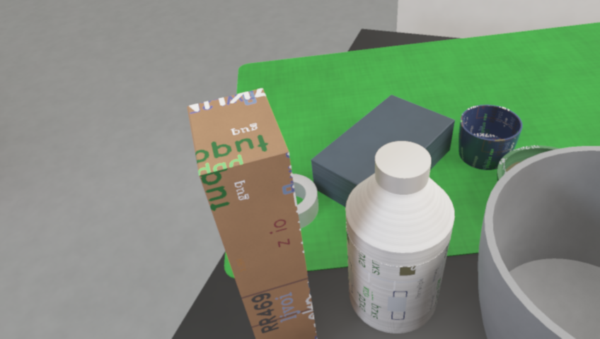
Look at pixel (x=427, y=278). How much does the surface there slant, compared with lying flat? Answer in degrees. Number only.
90
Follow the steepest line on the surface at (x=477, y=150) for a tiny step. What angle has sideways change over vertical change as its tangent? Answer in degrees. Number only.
4
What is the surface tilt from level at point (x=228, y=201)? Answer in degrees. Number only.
90
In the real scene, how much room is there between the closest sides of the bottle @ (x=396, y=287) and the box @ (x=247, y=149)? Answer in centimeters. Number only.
3.3
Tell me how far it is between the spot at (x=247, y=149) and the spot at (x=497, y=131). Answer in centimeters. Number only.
33.0
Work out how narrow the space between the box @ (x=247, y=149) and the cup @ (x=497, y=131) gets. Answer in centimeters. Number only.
19.8
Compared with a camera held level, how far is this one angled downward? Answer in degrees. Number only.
43
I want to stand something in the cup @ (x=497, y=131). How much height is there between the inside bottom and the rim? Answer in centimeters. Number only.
3.2
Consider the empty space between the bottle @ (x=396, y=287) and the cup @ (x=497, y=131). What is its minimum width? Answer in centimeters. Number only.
12.2
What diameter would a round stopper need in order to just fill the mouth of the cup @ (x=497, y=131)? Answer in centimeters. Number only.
5.0
